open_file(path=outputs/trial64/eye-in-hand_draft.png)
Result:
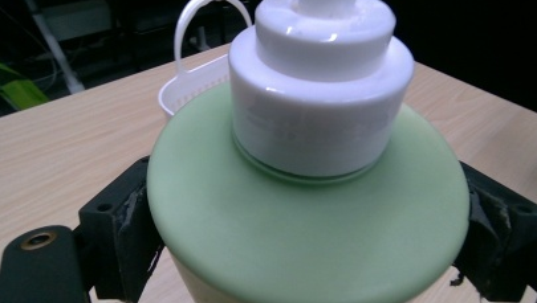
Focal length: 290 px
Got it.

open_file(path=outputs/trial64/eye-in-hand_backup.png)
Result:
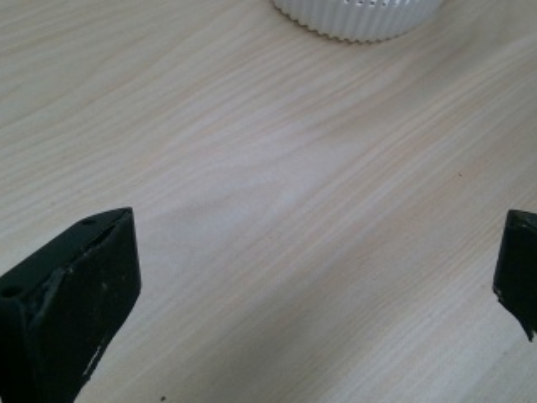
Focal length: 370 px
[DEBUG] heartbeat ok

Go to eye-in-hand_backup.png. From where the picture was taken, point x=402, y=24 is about 23.5 centimetres away.
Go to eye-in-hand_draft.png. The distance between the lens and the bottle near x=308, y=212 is 5.8 centimetres.
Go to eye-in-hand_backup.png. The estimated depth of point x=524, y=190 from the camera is 20.7 centimetres.
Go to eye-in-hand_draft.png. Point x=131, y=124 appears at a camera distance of 36.0 centimetres.
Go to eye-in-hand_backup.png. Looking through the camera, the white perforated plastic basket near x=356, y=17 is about 22.7 centimetres away.
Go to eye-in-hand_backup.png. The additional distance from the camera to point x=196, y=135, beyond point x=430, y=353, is 4.4 centimetres.
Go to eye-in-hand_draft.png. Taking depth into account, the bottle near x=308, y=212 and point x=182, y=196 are 2.7 centimetres apart.
